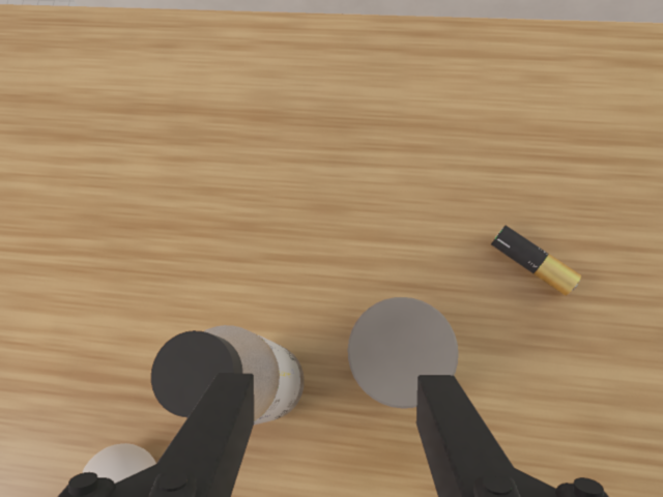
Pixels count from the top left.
Q1. displacement to the ball located at (119, 462), fingertip origin, gripper axes
A1. 0.110 meters left / 0.088 meters down / 0.113 meters forward

Q2. sideways + vertical offset from gripper axis to the battery located at (536, 260)
A2. 0.112 meters right / 0.008 meters up

Q3. Would the bottle located at (212, 355) remain out ahead of the end effector after it moves 0.09 meters forward? (yes/no)
A3. no

Q4. Where does the cylinder located at (400, 349) sit, left or right, with respect to the gripper?
A4. right

Q5. In the end effector's frame, what is the left/right and up/down move toward the point at (105, 70)?
A5. 0.163 meters left / 0.125 meters up

Q6. If I want the fingers aimed exactly at the point at (385, 212), how do I shift them without going forward?
A6. 0.030 meters right / 0.031 meters up

Q7. how far is the bottle located at (212, 355) off the gripper centerline, left or right?
A7. 0.043 meters left

